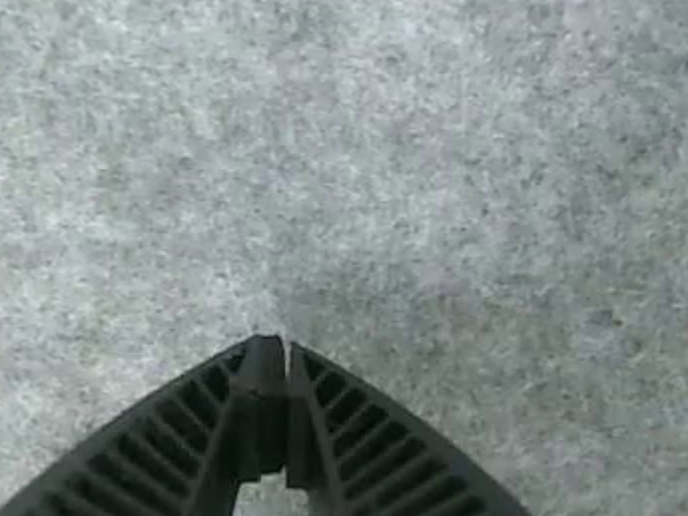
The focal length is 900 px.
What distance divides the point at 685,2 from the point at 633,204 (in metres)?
0.034

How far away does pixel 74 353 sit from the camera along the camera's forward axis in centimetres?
14.1

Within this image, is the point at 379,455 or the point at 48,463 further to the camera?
the point at 48,463

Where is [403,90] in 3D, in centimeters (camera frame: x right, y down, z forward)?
(1.0, -2.7, 14.3)

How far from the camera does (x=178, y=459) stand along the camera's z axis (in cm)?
10.5

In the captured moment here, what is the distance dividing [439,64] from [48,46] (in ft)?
0.207

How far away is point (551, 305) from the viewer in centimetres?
14.1

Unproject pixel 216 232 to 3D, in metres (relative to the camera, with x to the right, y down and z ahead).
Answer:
(-0.020, -0.004, 0.142)

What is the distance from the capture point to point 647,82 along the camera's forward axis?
5.61 inches

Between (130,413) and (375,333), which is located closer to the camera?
(130,413)

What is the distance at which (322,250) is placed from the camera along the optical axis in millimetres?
142

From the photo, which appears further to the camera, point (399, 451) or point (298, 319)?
point (298, 319)

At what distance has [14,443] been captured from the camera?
14.1 cm

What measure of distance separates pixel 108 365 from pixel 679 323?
8.9 centimetres

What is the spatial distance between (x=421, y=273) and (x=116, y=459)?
5.9 cm

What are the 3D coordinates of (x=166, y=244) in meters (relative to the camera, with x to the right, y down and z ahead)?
(-0.028, -0.002, 0.142)

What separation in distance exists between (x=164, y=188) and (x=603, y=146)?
70 millimetres

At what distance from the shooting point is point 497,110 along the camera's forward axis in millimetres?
143

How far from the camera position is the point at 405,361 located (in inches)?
5.53

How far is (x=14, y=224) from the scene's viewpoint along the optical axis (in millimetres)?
143

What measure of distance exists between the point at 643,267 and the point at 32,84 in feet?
0.332
